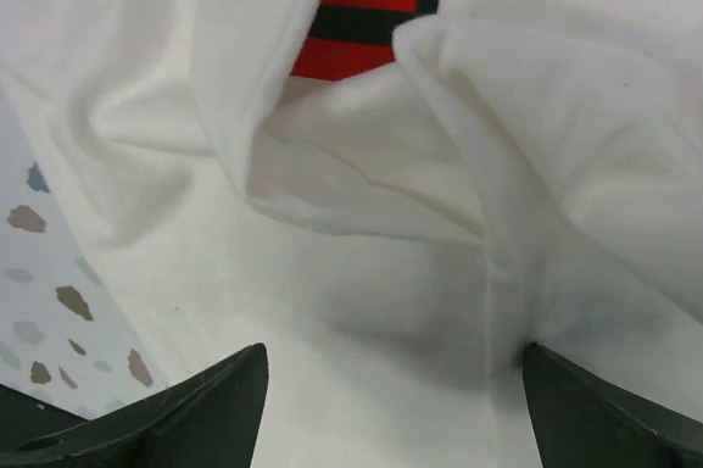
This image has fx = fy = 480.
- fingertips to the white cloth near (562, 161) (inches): 3
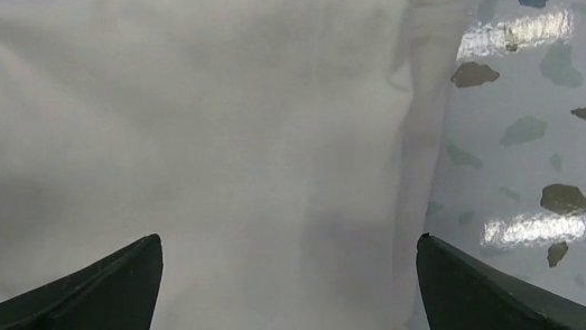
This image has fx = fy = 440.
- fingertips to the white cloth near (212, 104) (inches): 4
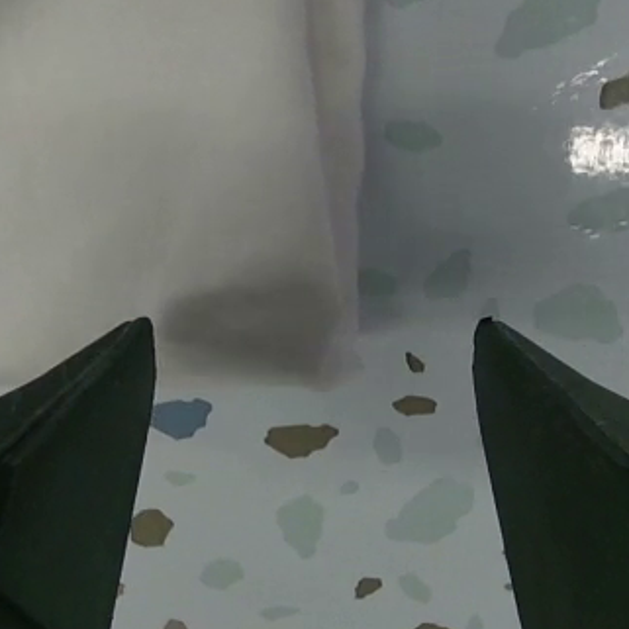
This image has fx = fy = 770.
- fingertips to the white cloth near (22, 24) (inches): 3
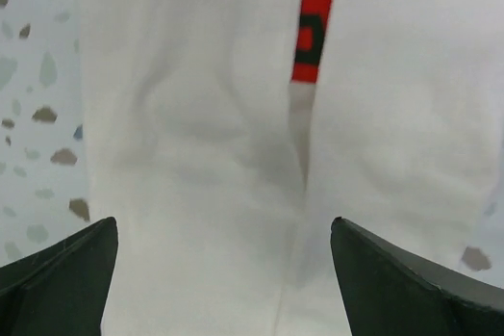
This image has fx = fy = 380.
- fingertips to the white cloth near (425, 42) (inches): 6
